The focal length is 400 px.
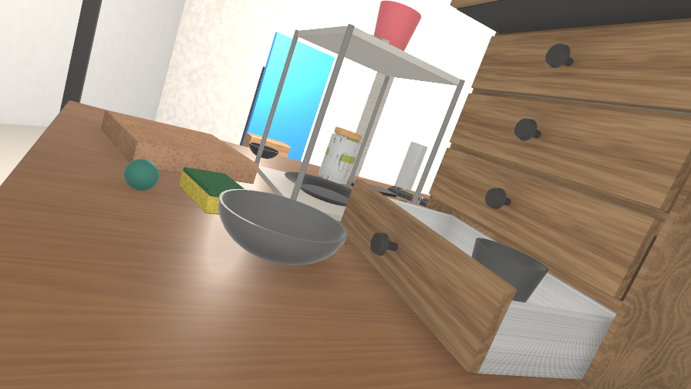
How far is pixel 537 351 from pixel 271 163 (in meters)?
0.769

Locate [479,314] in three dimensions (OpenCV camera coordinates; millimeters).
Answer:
(114, 102, 339)

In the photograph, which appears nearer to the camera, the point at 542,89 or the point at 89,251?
the point at 89,251

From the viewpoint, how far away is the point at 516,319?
13.38 inches

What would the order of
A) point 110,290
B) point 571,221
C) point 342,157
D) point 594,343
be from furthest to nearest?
point 342,157 > point 571,221 > point 594,343 > point 110,290

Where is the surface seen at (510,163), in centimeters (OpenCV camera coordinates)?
(22.5, -4.3, 54.3)

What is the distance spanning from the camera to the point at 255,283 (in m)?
0.373

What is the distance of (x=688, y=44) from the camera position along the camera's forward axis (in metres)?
0.370

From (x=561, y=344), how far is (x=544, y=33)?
1.284 ft

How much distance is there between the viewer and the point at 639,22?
0.428 metres

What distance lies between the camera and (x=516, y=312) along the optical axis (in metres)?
0.337

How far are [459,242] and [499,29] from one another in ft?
1.105

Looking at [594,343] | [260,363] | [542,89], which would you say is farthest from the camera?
[542,89]

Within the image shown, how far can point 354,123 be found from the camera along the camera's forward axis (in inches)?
99.52

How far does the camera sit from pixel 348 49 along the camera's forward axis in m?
0.747

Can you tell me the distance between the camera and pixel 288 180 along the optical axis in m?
0.814

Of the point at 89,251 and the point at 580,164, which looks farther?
the point at 580,164

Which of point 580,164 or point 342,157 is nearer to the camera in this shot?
point 580,164

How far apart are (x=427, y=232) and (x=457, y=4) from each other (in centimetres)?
34.8

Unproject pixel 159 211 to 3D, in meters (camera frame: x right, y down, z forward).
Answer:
(-0.215, 0.020, 0.458)

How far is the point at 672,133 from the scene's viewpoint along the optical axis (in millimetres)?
365

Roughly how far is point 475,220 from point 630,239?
0.709ft

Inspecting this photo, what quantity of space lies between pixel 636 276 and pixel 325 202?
488 mm
